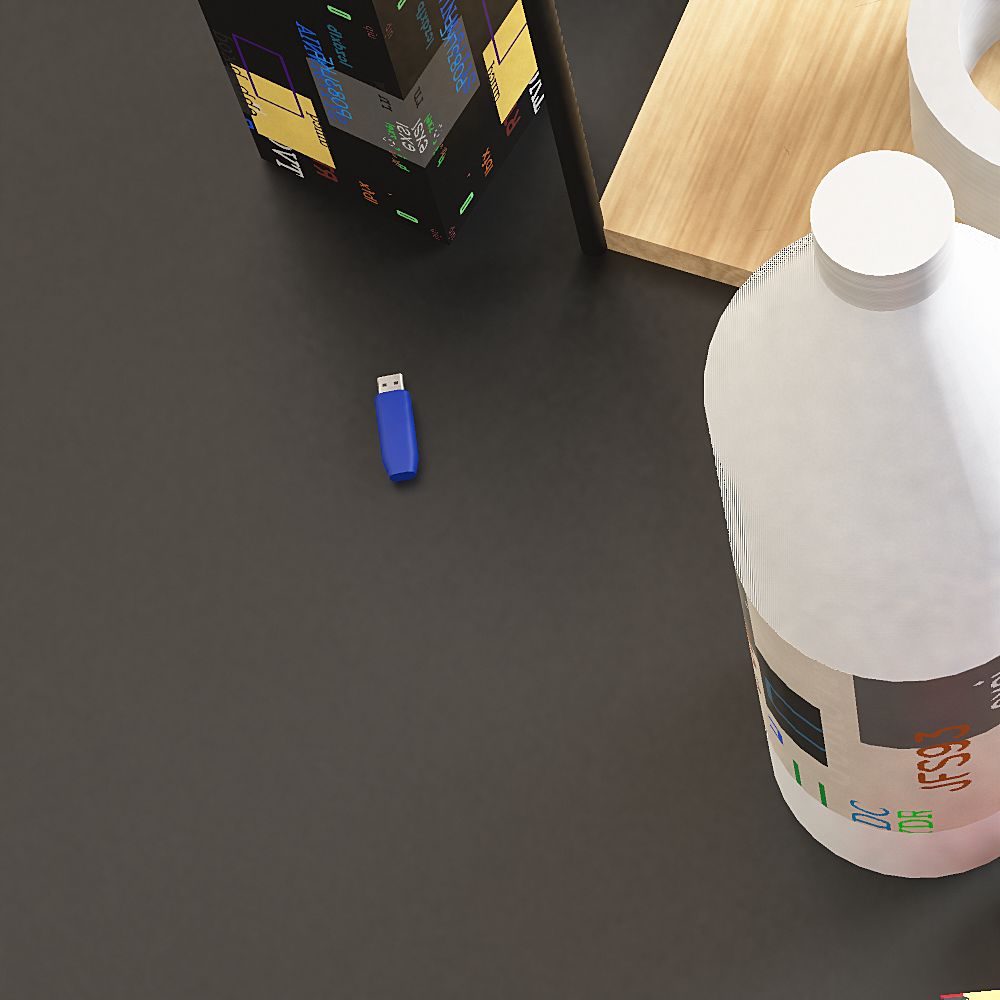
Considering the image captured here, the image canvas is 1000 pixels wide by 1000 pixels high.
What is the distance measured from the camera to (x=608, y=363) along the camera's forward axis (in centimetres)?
103.1

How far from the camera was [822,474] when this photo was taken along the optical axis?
0.73m

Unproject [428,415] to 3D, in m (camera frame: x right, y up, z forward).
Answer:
(-0.023, 0.027, 1.032)

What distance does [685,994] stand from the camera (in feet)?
3.09

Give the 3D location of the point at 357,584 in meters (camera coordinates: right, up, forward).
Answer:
(-0.044, -0.026, 1.011)

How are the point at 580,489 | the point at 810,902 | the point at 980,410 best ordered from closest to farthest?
the point at 980,410
the point at 810,902
the point at 580,489

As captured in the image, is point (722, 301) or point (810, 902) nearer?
point (810, 902)

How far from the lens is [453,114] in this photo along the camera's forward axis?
101.3cm

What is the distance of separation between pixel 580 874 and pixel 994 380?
29.1cm

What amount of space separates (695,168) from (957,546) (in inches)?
12.86

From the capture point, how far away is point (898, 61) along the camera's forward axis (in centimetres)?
104.6

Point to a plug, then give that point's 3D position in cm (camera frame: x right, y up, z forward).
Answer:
(396, 428), at (-3.2, 2.2, 102.3)

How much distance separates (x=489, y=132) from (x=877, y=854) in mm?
268

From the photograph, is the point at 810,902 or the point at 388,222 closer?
the point at 810,902

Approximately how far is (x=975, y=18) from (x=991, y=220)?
2.59 inches

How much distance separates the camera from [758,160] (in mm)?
1038

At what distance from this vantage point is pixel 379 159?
40.36 inches

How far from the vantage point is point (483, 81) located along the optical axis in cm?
102.2
